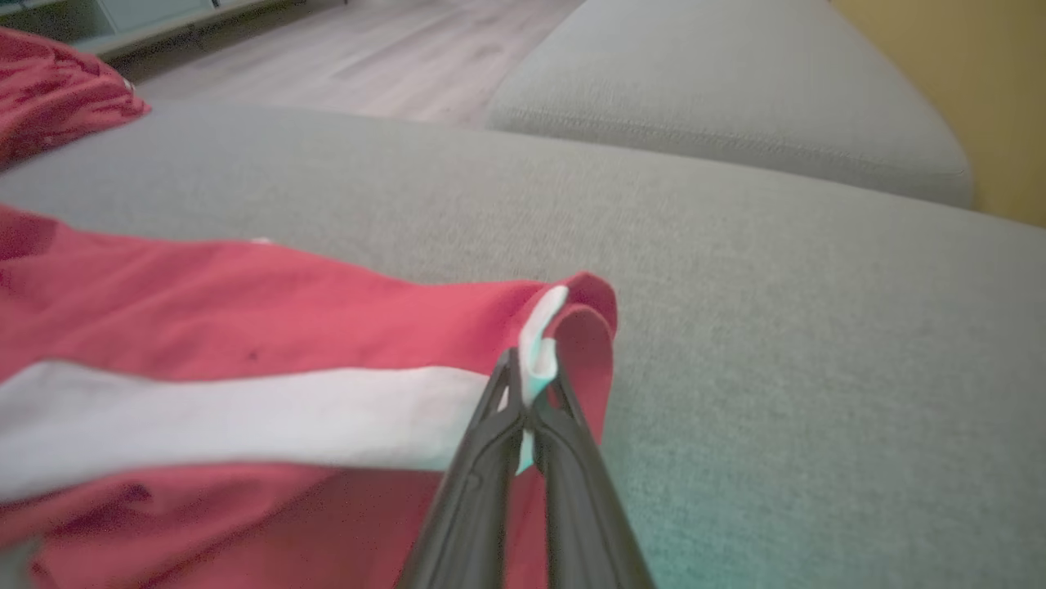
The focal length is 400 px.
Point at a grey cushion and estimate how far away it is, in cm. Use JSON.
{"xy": [749, 83], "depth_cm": 44.4}
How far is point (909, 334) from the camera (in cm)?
17.1
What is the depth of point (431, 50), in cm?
172.1
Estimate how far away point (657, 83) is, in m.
0.45
